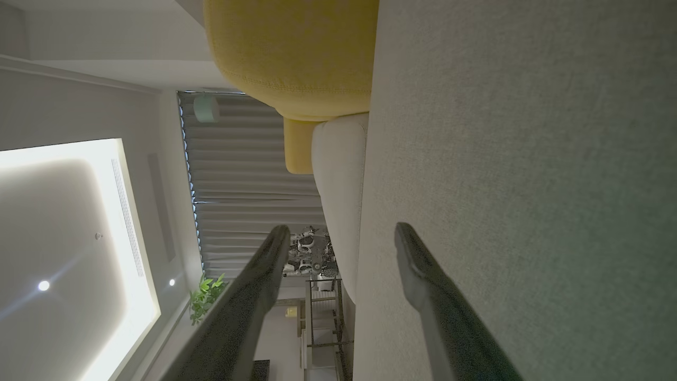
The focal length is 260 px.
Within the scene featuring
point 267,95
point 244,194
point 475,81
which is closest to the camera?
point 475,81

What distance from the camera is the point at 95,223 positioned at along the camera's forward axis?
248.0 centimetres

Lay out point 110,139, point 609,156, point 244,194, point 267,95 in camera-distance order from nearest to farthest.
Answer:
1. point 609,156
2. point 267,95
3. point 110,139
4. point 244,194

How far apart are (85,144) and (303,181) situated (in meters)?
2.440

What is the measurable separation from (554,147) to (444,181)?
0.078m

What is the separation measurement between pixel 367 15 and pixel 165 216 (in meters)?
4.084

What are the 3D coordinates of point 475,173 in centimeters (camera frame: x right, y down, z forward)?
(8.3, -2.3, 15.6)

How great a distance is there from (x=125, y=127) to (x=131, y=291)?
6.240 ft

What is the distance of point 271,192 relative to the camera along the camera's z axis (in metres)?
3.946

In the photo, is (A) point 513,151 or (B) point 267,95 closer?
(A) point 513,151

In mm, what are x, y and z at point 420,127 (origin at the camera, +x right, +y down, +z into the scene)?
(69, -71, 219)

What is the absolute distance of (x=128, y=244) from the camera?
116.57 inches

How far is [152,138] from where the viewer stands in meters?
3.310

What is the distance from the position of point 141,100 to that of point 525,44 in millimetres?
4046

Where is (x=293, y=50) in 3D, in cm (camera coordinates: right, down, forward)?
(-8.4, -30.2, 48.3)

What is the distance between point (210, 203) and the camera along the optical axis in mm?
3900

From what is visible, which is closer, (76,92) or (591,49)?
(591,49)

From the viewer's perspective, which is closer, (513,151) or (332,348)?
(513,151)

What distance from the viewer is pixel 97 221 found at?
2.504m

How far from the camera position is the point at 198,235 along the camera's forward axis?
4007 millimetres

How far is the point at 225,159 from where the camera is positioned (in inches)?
146.83

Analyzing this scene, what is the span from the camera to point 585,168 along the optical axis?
3.91 inches

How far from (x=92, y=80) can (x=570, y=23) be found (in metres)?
3.252
